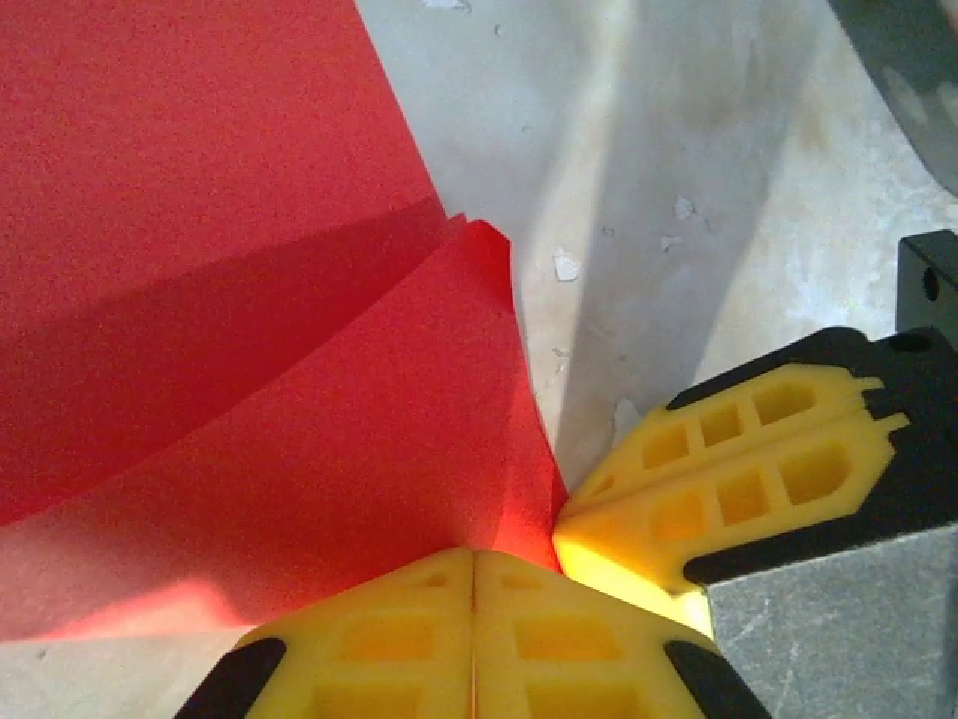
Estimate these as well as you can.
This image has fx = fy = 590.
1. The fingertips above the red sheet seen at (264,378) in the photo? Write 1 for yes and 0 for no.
0
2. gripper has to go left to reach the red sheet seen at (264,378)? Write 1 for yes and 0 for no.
1
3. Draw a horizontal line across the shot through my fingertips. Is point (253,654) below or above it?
below
